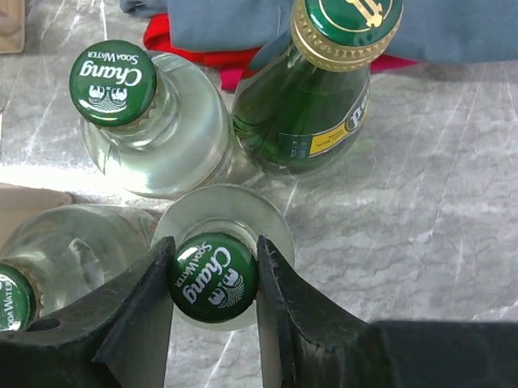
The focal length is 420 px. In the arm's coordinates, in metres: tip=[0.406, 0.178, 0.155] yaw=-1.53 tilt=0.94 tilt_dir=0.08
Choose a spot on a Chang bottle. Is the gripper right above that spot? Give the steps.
Chang bottle: pixel (159, 135)
Going straight down, the gripper lands at: (215, 249)
Offset right in the image ~ -0.019 m
Offset up in the image ~ 0.040 m
Image right, in the arm's axes = (cos(yaw), sin(yaw)) = (cos(-1.53), sin(-1.53)) = (0.041, -0.999)
Image up, in the arm's axes = (-sin(yaw), cos(yaw)) = (0.999, 0.041)
Move = offset right * image right + offset up * image up = -0.019 * (0.041, -0.999) + 0.040 * (0.999, 0.041) = (0.039, 0.021) m
Goal = tip + move = (0.406, 0.178) + (0.039, 0.021) = (0.445, 0.199) m
Distance to move = sqrt(0.039**2 + 0.021**2) = 0.044 m
Lined up (within 0.02 m)? 0.044 >= 0.02, so no
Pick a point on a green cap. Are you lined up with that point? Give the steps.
Green cap: pixel (113, 78)
Going straight down, the gripper lands at: (215, 249)
Offset right in the image ~ -0.027 m
Offset up in the image ~ 0.051 m
Image right, in the arm's axes = (cos(yaw), sin(yaw)) = (cos(-1.53), sin(-1.53)) = (0.041, -0.999)
Image up, in the arm's axes = (-sin(yaw), cos(yaw)) = (0.999, 0.041)
Move = offset right * image right + offset up * image up = -0.027 * (0.041, -0.999) + 0.051 * (0.999, 0.041) = (0.050, 0.029) m
Goal = tip + move = (0.406, 0.178) + (0.050, 0.029) = (0.456, 0.207) m
Distance to move = sqrt(0.050**2 + 0.029**2) = 0.058 m
Lined up (within 0.02 m)? 0.058 >= 0.02, so no
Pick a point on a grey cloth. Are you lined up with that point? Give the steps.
Grey cloth: pixel (481, 0)
Going straight down, the gripper lands at: (215, 249)
Offset right in the image ~ 0.145 m
Offset up in the image ~ 0.138 m
Image right, in the arm's axes = (cos(yaw), sin(yaw)) = (cos(-1.53), sin(-1.53)) = (0.041, -0.999)
Image up, in the arm's axes = (-sin(yaw), cos(yaw)) = (0.999, 0.041)
Move = offset right * image right + offset up * image up = 0.145 * (0.041, -0.999) + 0.138 * (0.999, 0.041) = (0.144, -0.139) m
Goal = tip + move = (0.406, 0.178) + (0.144, -0.139) = (0.550, 0.039) m
Distance to move = sqrt(0.144**2 + (-0.139)**2) = 0.200 m
Lined up (within 0.02 m)? 0.200 >= 0.02, so no
